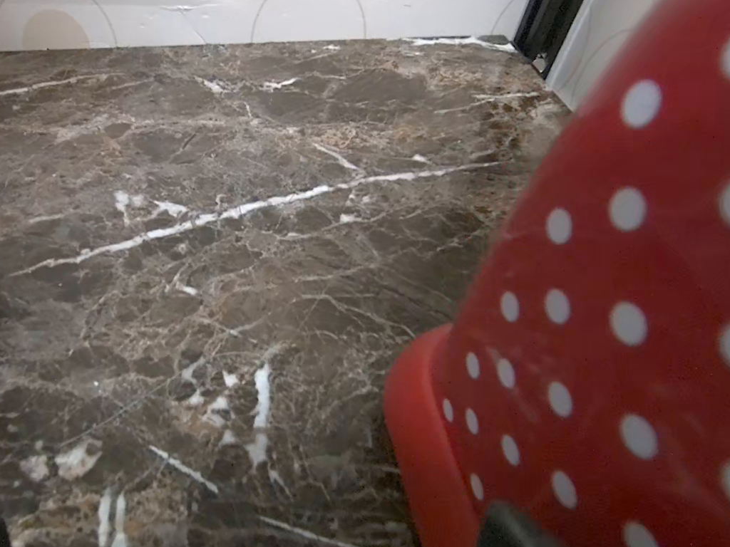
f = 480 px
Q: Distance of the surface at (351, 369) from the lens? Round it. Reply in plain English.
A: In this image, the depth of the surface at (351, 369) is roughly 0.21 m.
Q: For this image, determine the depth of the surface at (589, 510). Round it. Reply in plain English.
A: Along the camera's viewing axis, the surface at (589, 510) is 0.10 m out.
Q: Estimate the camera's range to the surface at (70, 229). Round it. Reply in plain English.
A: The distance between the camera and the surface at (70, 229) comes out to 0.22 m.
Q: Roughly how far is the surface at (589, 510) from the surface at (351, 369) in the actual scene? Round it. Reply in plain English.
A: Taking depth into account, the surface at (589, 510) and the surface at (351, 369) are 0.11 m apart.
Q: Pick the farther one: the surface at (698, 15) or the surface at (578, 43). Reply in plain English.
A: Of the surface at (698, 15) and the surface at (578, 43), the one farther from the camera is the surface at (578, 43).
